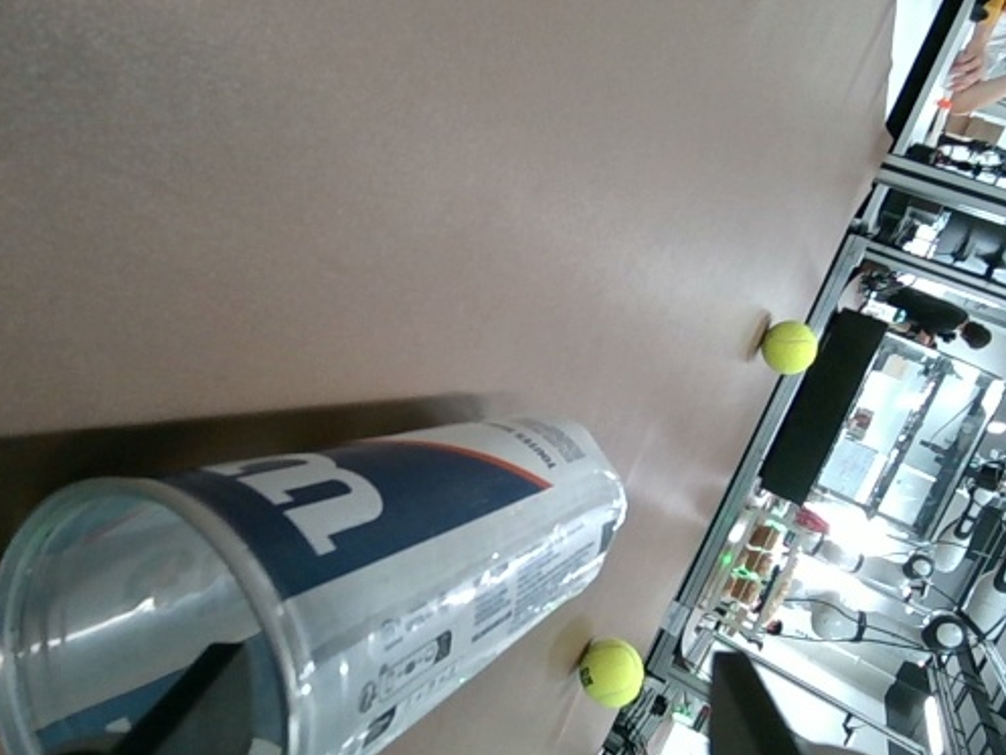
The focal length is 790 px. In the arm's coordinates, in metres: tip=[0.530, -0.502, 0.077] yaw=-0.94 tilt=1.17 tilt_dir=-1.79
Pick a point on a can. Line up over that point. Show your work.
Can: pixel (383, 565)
Spot straight below the gripper: (424, 657)
Gap right in the picture ~ 0.006 m (measured in the arm's xy plane; from this camera angle, the point appears left of the landing spot)
Gap up in the picture ~ 0.020 m
Picture right, in the arm's axes = (cos(yaw), sin(yaw)) = (cos(-0.94), sin(-0.94)) = (0.590, -0.808)
Picture up, in the arm's axes = (-sin(yaw), cos(yaw)) = (0.808, 0.590)
Move = gap right * picture right + gap up * picture up = 0.006 * (0.590, -0.808) + 0.020 * (0.808, 0.590) = (0.020, 0.007) m
Goal = tip + move = (0.530, -0.502) + (0.020, 0.007) = (0.550, -0.495) m
Length of the move = sqrt(0.020**2 + 0.007**2) = 0.021 m
Lined up to begin with (within 0.02 m)? 0.021 >= 0.02, so no
